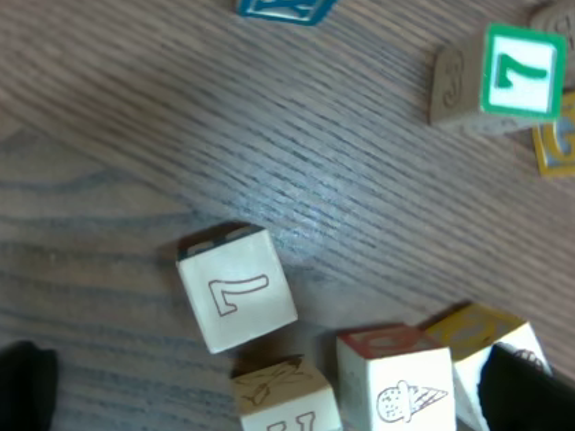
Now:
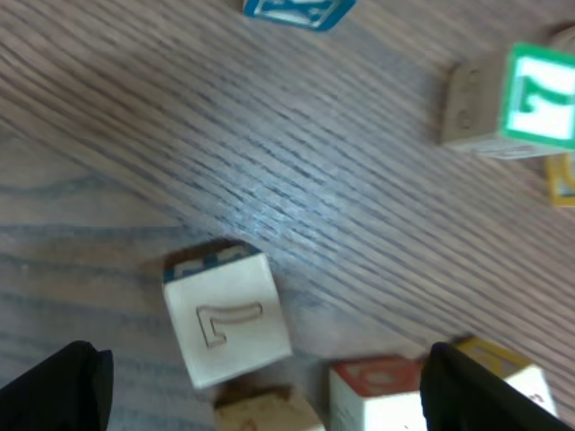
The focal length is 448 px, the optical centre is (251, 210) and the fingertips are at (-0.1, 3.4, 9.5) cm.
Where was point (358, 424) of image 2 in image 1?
[363, 383]
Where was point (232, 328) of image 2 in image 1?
[242, 298]
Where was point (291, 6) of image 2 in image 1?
[281, 3]
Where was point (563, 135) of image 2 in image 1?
[541, 107]
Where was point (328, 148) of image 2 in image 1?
[324, 134]
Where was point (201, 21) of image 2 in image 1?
[199, 23]
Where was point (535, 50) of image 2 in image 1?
[507, 29]
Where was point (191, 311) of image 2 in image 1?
[204, 285]
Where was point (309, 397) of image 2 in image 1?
[318, 363]
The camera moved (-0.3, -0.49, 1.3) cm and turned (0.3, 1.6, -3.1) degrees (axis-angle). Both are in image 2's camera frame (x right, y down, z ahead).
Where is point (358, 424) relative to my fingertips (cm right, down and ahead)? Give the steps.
Match in image 1: (363, 383)
Lens distortion: small
Without the rotation = (363, 383) rotated by (-0.3, -1.6, 3.1) degrees = (341, 390)
Shift in y = 390 - 424 = -34 px
Pixels from centre = 390 - 210 = 180 px
Depth = (focal length · move down - pixels from centre · move ahead) / shift = (448 · (-0.49) - 180 · 1.3) / (-34) = (-219.52 - 234) / (-34) = -453.52 / (-34) = 13.3 cm
Right of the camera = (x - centre x) · depth / focal length = (358 - 251) · 13.3 / 448 = 3.2 cm
Down from the camera = (y - centre y) · depth / focal length = (424 - 210) · 13.3 / 448 = 6.4 cm
Offset = (right, down, depth) - fingertips = (3.2, 6.4, 13.3) - (-0.1, 3.4, 9.5) = (3.3, 3.0, 3.8) cm
Is that point where the fingertips would close? no
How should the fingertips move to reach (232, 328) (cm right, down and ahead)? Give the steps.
Match in image 1: (242, 298)
Lens distortion: small
Without the rotation = (242, 298) rotated by (-0.3, -1.6, 3.1) degrees = (225, 300)
Shift in y = 300 - 328 = -28 px
Pixels from centre = 300 - 210 = 90 px
Depth = (focal length · move down - pixels from centre · move ahead) / shift = (448 · (-0.49) - 90 · 1.3) / (-28) = (-219.52 - 117) / (-28) = -336.52 / (-28) = 12.0 cm
Right of the camera = (x - centre x) · depth / focal length = (232 - 251) · 12.0 / 448 = -0.5 cm
Down from the camera = (y - centre y) · depth / focal length = (328 - 210) · 12.0 / 448 = 3.2 cm
Offset = (right, down, depth) - fingertips = (-0.5, 3.2, 12.0) - (-0.1, 3.4, 9.5) = (-0.4, -0.2, 2.5) cm
Is that point where the fingertips would close? no
